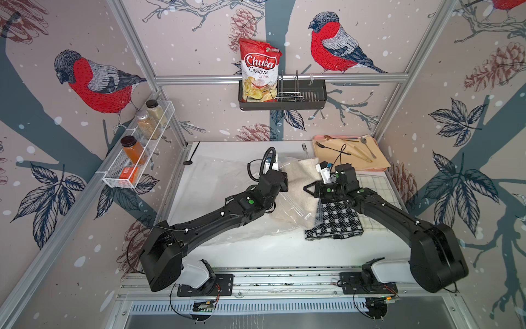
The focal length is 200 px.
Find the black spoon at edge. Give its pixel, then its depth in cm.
(189, 162), 113.4 cm
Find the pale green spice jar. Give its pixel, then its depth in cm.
(154, 110), 81.9 cm
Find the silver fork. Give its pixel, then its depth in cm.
(304, 147), 121.2 cm
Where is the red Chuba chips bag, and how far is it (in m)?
(259, 59), 0.795 m
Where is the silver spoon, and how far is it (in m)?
(363, 140), 1.218 m
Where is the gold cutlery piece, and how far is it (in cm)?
(358, 150), 118.5 cm
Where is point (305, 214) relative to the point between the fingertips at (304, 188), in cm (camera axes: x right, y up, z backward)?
-1.5, -8.4, 9.7
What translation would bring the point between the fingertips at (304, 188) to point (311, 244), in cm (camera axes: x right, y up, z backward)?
2.7, -23.9, 0.3
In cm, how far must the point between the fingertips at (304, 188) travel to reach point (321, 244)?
24.7
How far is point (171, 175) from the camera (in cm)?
115.1
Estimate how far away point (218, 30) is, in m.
0.824
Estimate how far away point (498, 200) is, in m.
0.599
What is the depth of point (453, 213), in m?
0.749
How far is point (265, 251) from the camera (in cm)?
82.7
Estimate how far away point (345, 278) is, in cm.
75.2
